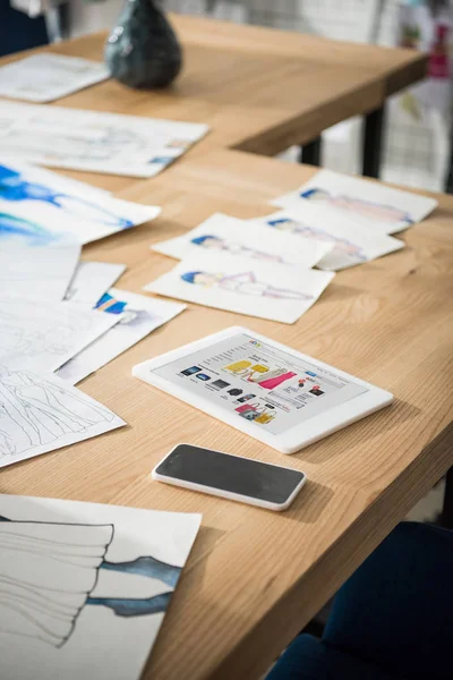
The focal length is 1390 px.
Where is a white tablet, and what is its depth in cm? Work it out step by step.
Pixel: (264, 388)
Endpoints: (137, 365), (391, 401)
Apparent size = sqrt((391 - 137)^2 + (401 - 365)^2) = 257 px
True size: about 23.1 cm
Depth = focal length * true size / apparent size = 1390 * 23.1 / 257 = 124.9 cm
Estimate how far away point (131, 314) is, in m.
1.384
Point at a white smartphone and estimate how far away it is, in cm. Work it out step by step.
Pixel: (230, 476)
Endpoints: (160, 462), (299, 490)
Apparent size = sqrt((299 - 160)^2 + (490 - 462)^2) = 142 px
True size: about 11.7 cm
Depth = focal length * true size / apparent size = 1390 * 11.7 / 142 = 114.5 cm
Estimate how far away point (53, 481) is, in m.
1.154
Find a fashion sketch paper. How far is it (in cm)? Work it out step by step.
Pixel: (242, 285)
Endpoints: (147, 285), (322, 291)
Apparent size = sqrt((322 - 147)^2 + (291 - 285)^2) = 175 px
True size: about 18.1 cm
Depth = focal length * true size / apparent size = 1390 * 18.1 / 175 = 143.8 cm
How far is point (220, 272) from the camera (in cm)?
147.2
